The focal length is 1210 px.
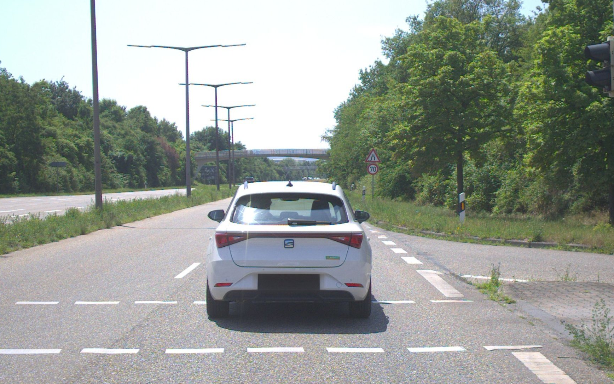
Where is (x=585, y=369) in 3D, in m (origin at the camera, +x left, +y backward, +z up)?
(-2.19, -9.52, -1.39)

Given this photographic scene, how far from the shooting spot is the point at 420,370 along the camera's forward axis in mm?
9398

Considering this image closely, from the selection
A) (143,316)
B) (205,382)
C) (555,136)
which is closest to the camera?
(205,382)

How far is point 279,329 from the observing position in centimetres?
1192

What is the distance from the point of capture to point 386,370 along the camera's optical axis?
30.9ft

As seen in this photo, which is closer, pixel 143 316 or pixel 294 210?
pixel 294 210

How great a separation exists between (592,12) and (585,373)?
86.2 ft

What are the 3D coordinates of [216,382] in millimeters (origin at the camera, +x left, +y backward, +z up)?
(656, -8834, -1376)

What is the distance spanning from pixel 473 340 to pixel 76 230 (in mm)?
19198

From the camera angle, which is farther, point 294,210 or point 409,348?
point 294,210

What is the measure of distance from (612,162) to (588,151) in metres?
0.94

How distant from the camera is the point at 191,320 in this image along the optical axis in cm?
1244

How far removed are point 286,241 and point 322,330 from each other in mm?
1051

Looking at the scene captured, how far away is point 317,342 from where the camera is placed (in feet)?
36.3

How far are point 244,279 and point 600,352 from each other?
3.44m

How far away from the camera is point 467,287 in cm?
1644

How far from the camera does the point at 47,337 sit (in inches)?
444

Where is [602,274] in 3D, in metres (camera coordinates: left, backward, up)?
(-4.52, -18.49, -1.25)

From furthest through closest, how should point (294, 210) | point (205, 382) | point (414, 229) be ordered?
1. point (414, 229)
2. point (294, 210)
3. point (205, 382)

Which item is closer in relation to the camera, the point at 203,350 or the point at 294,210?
the point at 203,350

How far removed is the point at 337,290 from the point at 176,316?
2.24 m

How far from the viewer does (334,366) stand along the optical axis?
964cm

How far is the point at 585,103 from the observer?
33533mm
